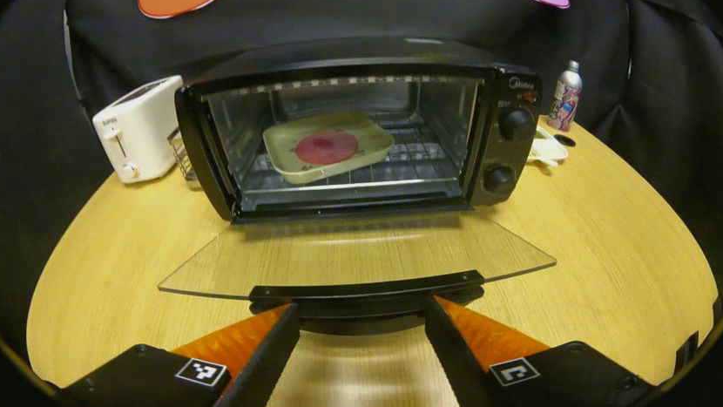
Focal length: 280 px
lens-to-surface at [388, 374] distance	18 cm
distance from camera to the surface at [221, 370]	7 cm
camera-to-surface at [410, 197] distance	29 cm
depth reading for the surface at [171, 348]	18 cm
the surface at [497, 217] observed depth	30 cm
